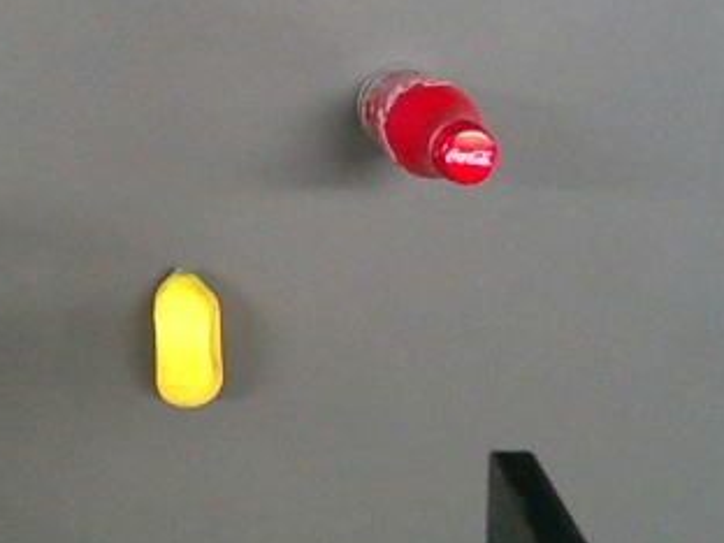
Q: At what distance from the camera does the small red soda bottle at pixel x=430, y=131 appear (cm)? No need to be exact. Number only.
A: 46
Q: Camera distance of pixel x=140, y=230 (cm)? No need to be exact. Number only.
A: 60
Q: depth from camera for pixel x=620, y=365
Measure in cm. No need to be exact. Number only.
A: 68
